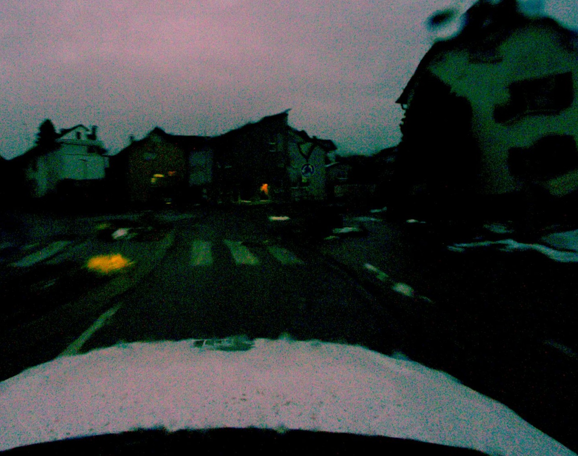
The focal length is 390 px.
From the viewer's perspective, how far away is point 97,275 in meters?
6.34

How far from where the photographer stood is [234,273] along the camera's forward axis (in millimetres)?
7475

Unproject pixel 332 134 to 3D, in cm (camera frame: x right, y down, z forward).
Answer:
(161, -363, 1563)

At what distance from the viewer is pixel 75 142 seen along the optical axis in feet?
125

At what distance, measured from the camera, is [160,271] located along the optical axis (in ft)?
23.6

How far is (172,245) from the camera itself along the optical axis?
10.7 m

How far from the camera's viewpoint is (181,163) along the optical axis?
2282 inches

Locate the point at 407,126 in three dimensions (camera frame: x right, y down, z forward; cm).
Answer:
(535, -474, 1922)

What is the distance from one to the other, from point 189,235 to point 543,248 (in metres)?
9.72

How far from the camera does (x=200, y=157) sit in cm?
5075

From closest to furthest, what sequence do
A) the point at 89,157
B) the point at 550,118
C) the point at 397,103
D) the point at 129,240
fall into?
the point at 129,240, the point at 550,118, the point at 397,103, the point at 89,157

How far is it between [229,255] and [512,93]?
1585 cm

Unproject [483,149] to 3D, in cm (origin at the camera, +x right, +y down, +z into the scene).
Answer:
(877, -363, 1980)

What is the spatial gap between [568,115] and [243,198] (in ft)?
103

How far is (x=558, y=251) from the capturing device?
30.0 feet

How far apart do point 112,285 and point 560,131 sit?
18560 millimetres

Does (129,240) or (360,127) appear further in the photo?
(360,127)

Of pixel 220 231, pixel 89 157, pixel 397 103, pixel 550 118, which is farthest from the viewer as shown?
pixel 89 157

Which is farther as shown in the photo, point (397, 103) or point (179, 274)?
point (397, 103)

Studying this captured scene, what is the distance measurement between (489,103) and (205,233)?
1439cm

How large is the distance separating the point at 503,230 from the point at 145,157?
170 ft

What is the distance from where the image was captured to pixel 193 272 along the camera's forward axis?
741 cm

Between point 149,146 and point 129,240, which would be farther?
point 149,146
